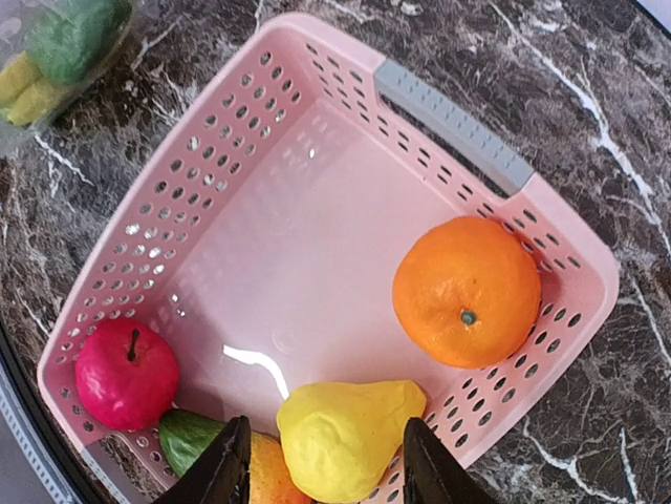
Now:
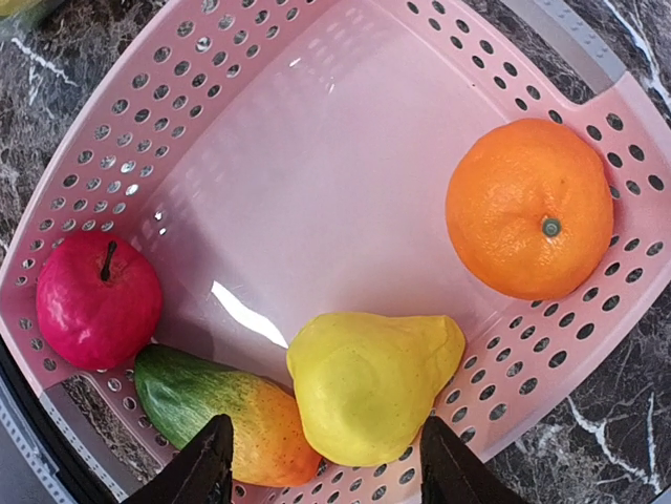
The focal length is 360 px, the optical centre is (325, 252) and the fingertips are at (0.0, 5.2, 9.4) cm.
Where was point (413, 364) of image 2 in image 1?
[369, 425]
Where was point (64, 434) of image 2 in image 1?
[102, 482]
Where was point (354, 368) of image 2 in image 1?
[320, 429]
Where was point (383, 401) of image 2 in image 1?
[343, 453]
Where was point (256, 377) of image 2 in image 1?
[257, 434]
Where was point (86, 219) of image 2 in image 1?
[113, 310]
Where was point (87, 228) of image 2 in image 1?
[114, 316]
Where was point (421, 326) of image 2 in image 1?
[382, 391]
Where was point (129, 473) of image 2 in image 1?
out of view
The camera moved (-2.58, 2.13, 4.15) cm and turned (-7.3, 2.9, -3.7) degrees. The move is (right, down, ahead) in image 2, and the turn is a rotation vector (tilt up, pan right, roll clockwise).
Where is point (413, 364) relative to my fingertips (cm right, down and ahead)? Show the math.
Match in image 1: (369, 425)
Lens distortion: large, but it mostly cancels out here
With the camera's turn undone = (369, 425) rotated by (7.3, -2.9, 3.7) degrees = (340, 373)
Parallax in x = 340 - 413 = -73 px
Pixels from centre = 340 - 325 = 15 px
Depth = (focal length · move right - pixels from centre · move ahead) / parallax = (360 · (-2.58) - 15 · 4.15) / (-73) = (-928.8 - 62.25) / (-73) = -991.05 / (-73) = 13.6 cm
Right of the camera ≈ 3.5 cm
Down from the camera ≈ 4.5 cm
Offset = (right, down, depth) - fingertips = (3.5, 4.5, 13.6) - (0.0, 5.2, 9.4) = (3.5, -0.7, 4.2) cm
Between the fingers? no
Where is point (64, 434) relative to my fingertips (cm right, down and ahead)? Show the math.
Match in image 1: (102, 482)
Lens distortion: too large to triangulate
Estimated depth ≈ 14.2 cm
Right of the camera ≈ -14.2 cm
Down from the camera ≈ 9.8 cm
Offset = (right, down, depth) - fingertips = (-14.2, 9.8, 14.2) - (0.0, 5.2, 9.4) = (-14.2, 4.6, 4.8) cm
Between the fingers? no
